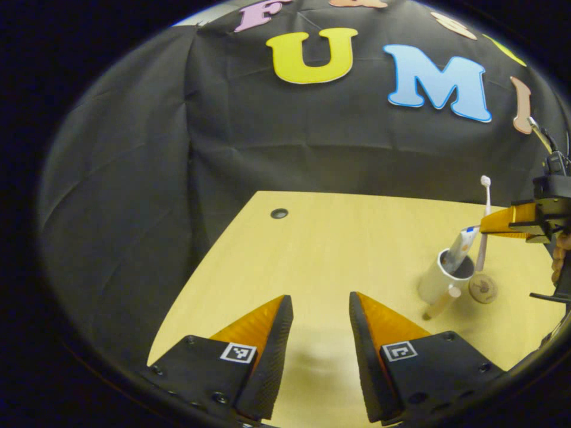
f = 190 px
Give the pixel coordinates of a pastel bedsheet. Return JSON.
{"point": null}

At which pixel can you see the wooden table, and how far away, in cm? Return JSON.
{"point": [327, 255], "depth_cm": 43.0}

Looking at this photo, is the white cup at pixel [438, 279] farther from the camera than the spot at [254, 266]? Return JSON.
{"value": false}

